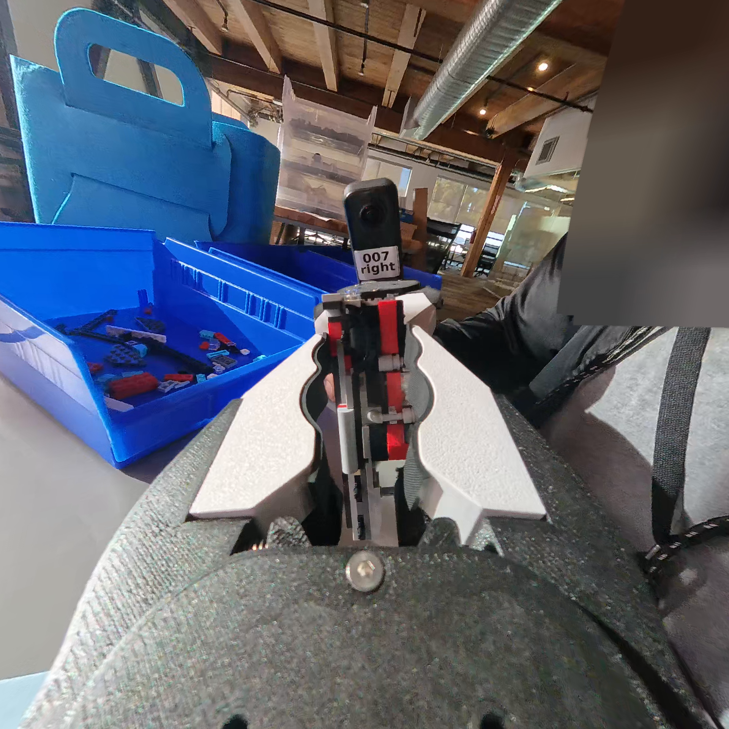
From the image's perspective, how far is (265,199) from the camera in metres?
0.537

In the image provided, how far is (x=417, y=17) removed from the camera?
3.703 metres

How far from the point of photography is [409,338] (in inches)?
4.98

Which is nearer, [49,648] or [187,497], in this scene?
[187,497]

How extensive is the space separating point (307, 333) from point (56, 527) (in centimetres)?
23.8

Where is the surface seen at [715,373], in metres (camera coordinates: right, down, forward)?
(0.215, 0.006, 0.188)

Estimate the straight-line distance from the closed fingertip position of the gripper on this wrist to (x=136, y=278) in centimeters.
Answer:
41.9

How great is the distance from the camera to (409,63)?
16.189 ft

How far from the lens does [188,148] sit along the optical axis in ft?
1.423

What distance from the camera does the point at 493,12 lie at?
223.7 centimetres

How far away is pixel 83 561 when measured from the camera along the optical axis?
0.161m

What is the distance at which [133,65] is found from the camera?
470.7cm

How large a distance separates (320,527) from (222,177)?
530 mm

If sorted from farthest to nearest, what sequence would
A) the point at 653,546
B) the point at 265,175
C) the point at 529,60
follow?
1. the point at 529,60
2. the point at 265,175
3. the point at 653,546

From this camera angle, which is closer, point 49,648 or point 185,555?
point 185,555

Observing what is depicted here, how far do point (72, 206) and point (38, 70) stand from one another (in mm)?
156

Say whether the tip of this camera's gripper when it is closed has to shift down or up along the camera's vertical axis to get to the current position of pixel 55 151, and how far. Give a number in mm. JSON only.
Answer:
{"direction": "up", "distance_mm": 282}

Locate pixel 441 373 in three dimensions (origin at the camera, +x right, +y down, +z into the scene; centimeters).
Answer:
(2.6, 0.3, 10.3)

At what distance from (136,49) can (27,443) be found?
472 millimetres

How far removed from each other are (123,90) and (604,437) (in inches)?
26.82

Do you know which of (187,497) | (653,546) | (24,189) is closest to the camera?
(187,497)

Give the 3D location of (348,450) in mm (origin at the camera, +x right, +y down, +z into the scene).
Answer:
(-7, 40, 142)

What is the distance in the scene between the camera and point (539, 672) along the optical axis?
0.040m

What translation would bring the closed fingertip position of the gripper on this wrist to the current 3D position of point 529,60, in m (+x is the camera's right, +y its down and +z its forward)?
(2.172, -3.986, 3.875)

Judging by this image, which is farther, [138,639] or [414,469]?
[414,469]

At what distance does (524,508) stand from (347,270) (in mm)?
534

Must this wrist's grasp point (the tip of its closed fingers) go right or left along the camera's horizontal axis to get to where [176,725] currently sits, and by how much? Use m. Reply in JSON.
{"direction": "left", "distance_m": 0.023}
